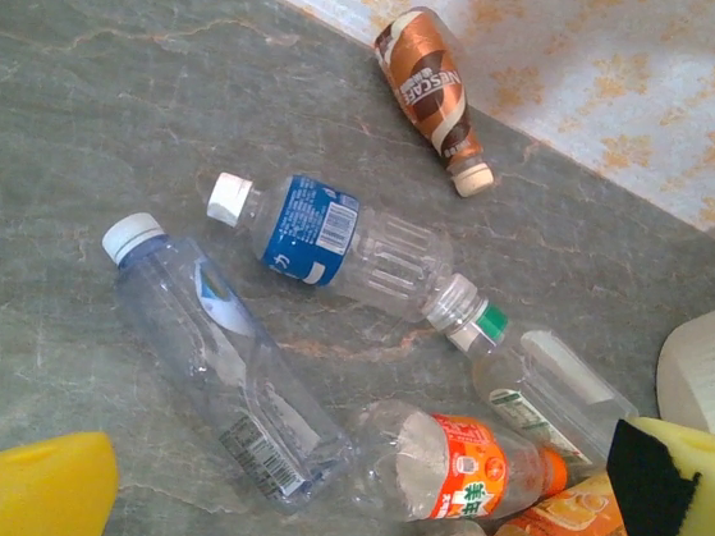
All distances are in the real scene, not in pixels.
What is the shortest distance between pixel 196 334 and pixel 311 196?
107 mm

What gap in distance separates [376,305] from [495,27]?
29.1 cm

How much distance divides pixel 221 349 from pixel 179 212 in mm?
122

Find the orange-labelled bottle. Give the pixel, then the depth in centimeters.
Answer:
(455, 470), 27.8 centimeters

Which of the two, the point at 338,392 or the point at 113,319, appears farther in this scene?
the point at 338,392

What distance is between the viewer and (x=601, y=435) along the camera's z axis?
0.34 meters

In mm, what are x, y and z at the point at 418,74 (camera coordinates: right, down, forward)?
(52, -165, 426)

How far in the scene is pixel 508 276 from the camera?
435mm

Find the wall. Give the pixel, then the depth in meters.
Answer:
(540, 47), 0.459 meters

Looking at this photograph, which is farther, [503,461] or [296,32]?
[296,32]

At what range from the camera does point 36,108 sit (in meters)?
0.33

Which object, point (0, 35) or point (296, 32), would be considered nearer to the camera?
point (0, 35)

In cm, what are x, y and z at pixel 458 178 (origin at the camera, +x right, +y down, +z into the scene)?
(8.8, -7.8, 43.7)

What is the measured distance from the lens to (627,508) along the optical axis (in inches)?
3.51

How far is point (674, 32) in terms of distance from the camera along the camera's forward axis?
0.42 m

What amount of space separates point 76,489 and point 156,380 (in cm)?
21.9

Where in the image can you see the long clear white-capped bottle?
(212, 361)

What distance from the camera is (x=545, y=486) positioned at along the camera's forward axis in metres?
0.32

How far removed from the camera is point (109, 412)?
0.27m

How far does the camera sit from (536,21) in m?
0.44
